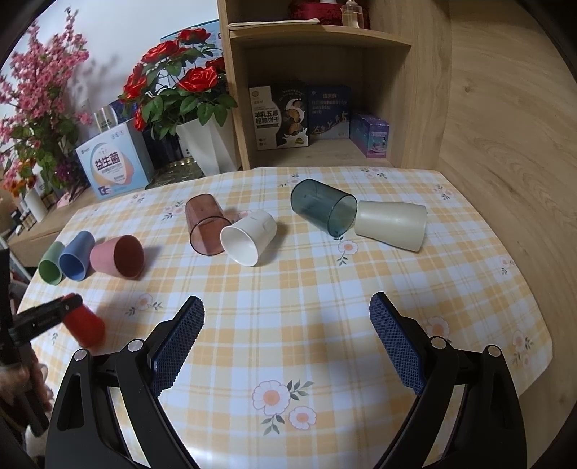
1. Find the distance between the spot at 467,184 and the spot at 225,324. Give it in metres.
Estimated: 0.59 meters.
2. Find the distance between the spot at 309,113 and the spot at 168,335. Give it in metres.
Estimated: 0.78 meters.
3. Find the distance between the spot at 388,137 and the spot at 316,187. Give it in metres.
Estimated: 0.41 meters.
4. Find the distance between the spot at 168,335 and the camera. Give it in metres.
Maybe 0.07 meters.
